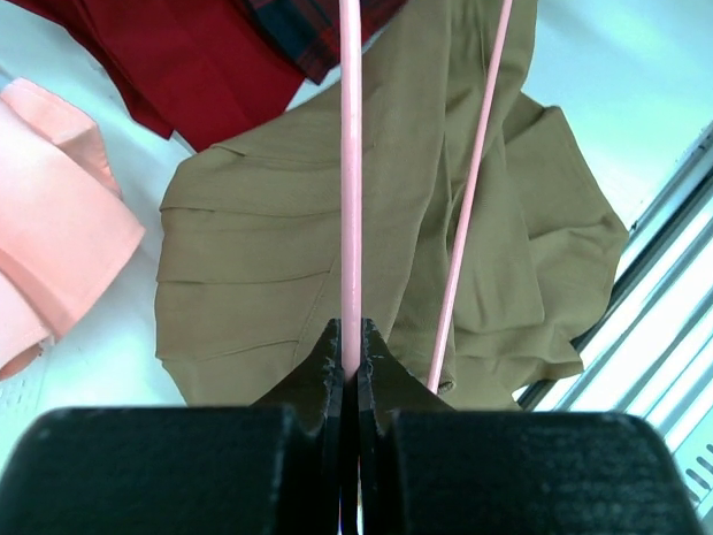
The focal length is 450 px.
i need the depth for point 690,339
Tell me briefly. From the lens, point 690,339 is about 31.7 cm away.
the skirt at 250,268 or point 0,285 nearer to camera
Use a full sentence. In this photo, of the skirt at 250,268 and point 0,285, the one closer to the camera is point 0,285.
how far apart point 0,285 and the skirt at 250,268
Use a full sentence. The distance from point 0,285 to the skirt at 250,268 is 13.4 cm.
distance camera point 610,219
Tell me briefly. The z-distance from the camera to point 610,219 is 32.3 cm.
